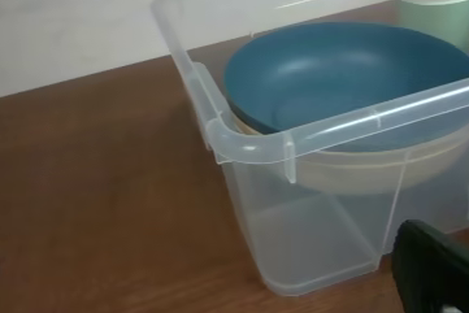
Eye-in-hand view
How far in the gripper's pointing direction does the container at pixel (228, 126) lie beyond the fingertips? Spell it out.
Ten centimetres

Does aligning the hand with the blue bowl at pixel (351, 75) involve moving right? (yes/no)
Yes

Along the approach vector, what's the offset from the TCP to the blue bowl at pixel (351, 75)? Spell it out.
Thirty-one centimetres

For alignment with the container at pixel (228, 126), is a left correction of the hand required? (yes/no)
No

